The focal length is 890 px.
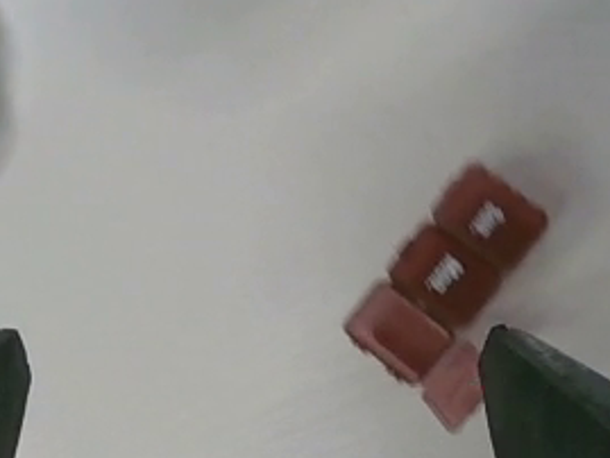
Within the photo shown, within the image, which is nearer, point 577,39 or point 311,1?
point 577,39

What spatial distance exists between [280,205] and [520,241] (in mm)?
108

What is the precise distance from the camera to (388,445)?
0.366m

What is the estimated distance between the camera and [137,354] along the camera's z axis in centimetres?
40.3

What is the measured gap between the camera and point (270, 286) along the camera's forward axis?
390mm

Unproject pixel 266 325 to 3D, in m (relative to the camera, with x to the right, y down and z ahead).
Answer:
(-0.017, 0.042, 0.388)

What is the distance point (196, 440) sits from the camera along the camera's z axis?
389mm

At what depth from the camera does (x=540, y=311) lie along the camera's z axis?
35.8cm

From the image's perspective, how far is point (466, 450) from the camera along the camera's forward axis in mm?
358

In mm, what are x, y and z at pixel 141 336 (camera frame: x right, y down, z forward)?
(-75, 50, 404)

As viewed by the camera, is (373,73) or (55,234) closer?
(373,73)

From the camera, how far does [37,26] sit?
0.444 metres

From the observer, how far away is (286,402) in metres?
0.380

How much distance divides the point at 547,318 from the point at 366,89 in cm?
12.4

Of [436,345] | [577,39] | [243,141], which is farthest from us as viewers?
[243,141]

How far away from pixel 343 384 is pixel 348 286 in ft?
0.135

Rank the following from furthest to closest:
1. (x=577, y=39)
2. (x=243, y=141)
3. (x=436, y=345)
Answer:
(x=243, y=141) → (x=577, y=39) → (x=436, y=345)

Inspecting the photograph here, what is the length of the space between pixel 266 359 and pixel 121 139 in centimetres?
12.7

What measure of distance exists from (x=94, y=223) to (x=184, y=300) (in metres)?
0.061

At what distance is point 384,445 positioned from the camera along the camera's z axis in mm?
367

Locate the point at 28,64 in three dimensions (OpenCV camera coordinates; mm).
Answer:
(-140, -83, 443)

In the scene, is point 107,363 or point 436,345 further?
point 107,363

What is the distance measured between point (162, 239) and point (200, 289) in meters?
0.031
